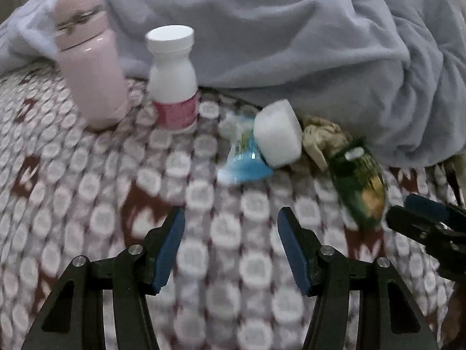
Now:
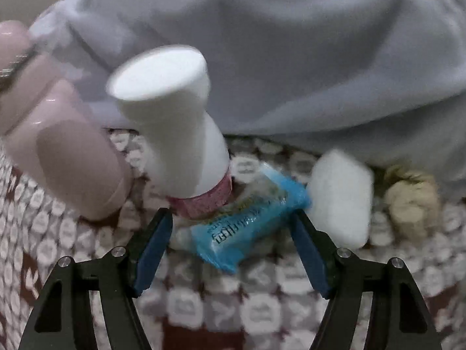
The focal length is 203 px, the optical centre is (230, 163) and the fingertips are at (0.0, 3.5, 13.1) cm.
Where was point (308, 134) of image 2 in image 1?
[250, 89]
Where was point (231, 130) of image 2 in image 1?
[202, 82]
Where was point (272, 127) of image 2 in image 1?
[227, 81]
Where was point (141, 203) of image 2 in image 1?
[134, 121]
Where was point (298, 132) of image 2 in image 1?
[244, 87]
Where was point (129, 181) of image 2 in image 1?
[129, 107]
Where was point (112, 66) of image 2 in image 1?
[134, 32]
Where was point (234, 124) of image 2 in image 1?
[205, 79]
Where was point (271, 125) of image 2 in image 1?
[227, 80]
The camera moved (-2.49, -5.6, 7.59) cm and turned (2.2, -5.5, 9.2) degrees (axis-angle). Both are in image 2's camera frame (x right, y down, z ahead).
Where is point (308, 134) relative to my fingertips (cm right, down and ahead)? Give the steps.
Match in image 1: (250, 89)
Lens distortion: small
With the camera's turn undone = (250, 89) rotated by (-2.2, 5.5, -9.2) degrees = (258, 93)
Parallax in x = 258 - 308 = -50 px
Pixels from centre = 258 - 230 = 28 px
Depth = (focal length * move right - pixels from centre * move ahead) / parallax = (203 * (-2.49) - 28 * 7.59) / (-50) = (-505.47 - 212.52) / (-50) = -717.99 / (-50) = 14.4 cm
Right of the camera: about 5.8 cm
Down from the camera: about -2.2 cm
From the fingertips = (right, down, depth) - fingertips = (5.8, -2.2, 14.4) - (0.0, 3.5, 13.1) = (5.8, -5.7, 1.3) cm
If I closed now, would that point be between the fingertips? no
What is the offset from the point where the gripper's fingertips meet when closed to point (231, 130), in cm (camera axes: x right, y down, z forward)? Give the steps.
Match in image 1: (202, 82)
Lens distortion: too large to triangulate
Depth: about 15.1 cm
Right of the camera = (x - centre x) * depth / focal length = (231 - 230) * 15.1 / 203 = 0.1 cm
Down from the camera = (y - centre y) * depth / focal length = (130 - 163) * 15.1 / 203 = -2.5 cm
From the fingertips = (right, down, depth) - fingertips = (0.1, -2.5, 15.1) - (0.0, 3.5, 13.1) = (0.1, -6.0, 2.0) cm
If I closed now, would that point be between the fingertips? no
